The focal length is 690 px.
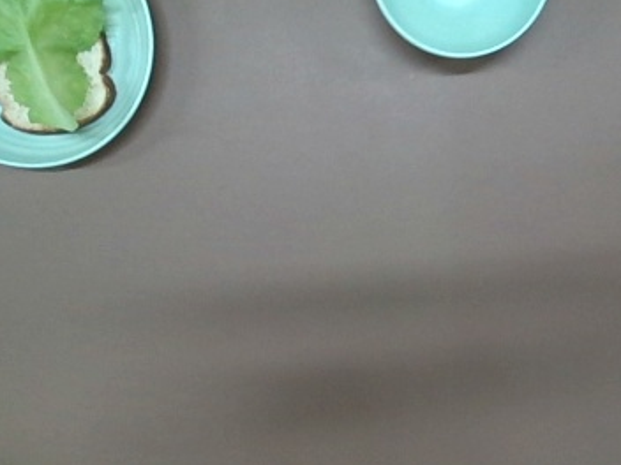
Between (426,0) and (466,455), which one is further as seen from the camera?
(466,455)

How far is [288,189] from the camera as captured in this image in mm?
577

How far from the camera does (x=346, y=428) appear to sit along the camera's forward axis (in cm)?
59.4

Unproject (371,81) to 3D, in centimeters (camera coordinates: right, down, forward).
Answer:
(5.1, -12.3, 56.0)

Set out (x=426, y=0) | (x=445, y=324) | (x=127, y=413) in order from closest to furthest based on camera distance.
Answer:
(x=426, y=0) < (x=445, y=324) < (x=127, y=413)

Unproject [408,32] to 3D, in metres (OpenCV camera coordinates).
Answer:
(0.076, -0.154, 0.523)

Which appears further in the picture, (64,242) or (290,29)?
(64,242)

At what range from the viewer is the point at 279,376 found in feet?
1.952

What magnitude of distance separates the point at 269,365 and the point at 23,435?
22.7 cm

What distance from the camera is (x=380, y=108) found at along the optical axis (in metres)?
0.561

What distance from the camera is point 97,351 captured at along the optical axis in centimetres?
61.0

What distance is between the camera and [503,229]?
562 millimetres

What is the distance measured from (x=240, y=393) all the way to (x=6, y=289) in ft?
0.717

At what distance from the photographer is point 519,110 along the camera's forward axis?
1.803 ft

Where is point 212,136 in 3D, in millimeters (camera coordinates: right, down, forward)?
(-79, -79, 578)

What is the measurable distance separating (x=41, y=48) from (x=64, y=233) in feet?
0.496

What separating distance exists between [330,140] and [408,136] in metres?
0.064

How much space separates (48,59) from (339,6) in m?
0.230

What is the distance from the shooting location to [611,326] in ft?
1.841

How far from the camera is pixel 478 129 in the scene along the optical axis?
1.820 feet

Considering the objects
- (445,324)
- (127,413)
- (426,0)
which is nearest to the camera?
(426,0)

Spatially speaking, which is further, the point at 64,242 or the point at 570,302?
the point at 64,242

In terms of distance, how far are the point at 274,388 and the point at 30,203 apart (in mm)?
258
